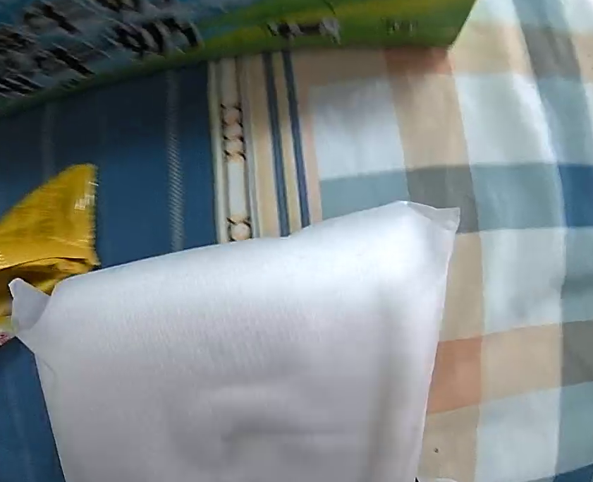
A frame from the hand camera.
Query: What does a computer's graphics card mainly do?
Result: Renders images for display.
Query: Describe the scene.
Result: A plain white pouch lies on patterned fabric, part blue with a decorative striped border and part pastel plaid. A shiny yellow wrapper sits at the left edge, and a green and blue package with dark lettering is at the top.
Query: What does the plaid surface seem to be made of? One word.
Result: Fabric
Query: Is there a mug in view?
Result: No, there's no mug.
Query: Is the soft white padded pouch at pixel <248, 407> less than 2.2 inches from the camera? (Y/N)
Result: N
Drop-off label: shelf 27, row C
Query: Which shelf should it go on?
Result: It should go on shelf 27.
